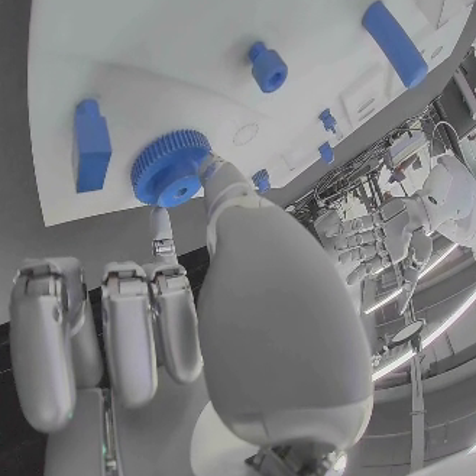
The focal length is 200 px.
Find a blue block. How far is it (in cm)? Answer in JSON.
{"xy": [94, 151], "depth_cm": 6.1}
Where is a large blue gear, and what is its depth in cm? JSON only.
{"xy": [164, 172], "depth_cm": 12.0}
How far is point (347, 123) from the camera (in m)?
0.228
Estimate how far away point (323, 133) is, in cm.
22.3
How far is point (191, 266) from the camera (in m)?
0.914
